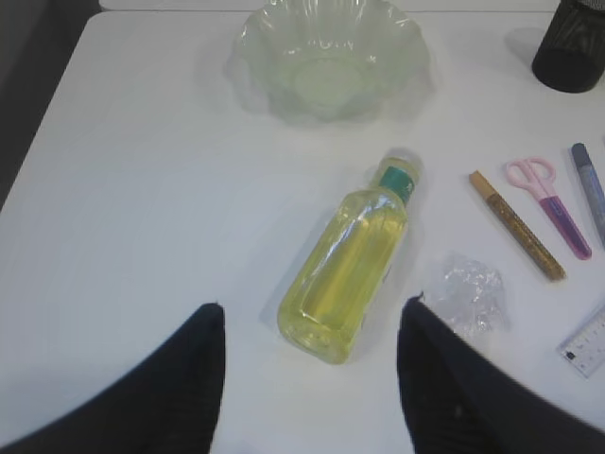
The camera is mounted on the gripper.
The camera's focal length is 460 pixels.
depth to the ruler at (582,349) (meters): 0.38
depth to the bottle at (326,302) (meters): 0.34
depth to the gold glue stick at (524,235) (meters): 0.43
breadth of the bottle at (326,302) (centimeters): 6
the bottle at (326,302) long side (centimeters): 19
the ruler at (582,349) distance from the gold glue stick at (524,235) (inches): 4
